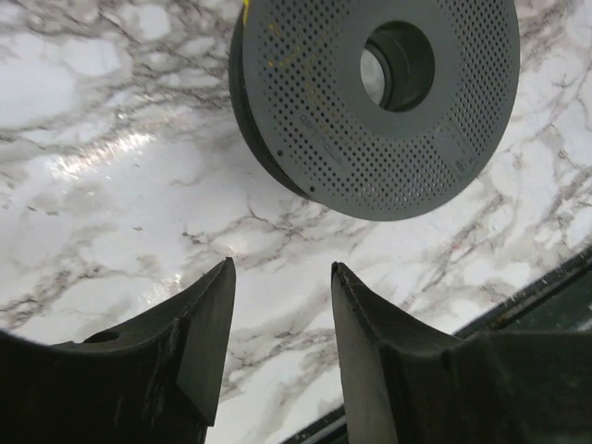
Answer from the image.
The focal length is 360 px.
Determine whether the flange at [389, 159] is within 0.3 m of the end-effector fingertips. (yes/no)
Yes.

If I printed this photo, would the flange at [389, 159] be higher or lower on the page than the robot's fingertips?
Higher.

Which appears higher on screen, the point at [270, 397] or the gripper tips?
The gripper tips.

